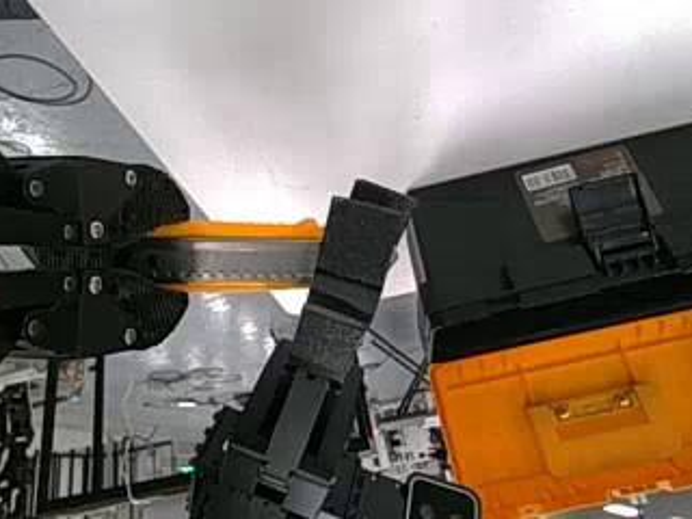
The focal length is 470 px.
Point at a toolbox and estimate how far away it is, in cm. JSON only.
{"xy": [589, 249], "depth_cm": 40.9}
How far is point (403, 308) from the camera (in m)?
3.35
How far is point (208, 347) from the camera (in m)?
3.35
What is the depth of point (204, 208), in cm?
44.1
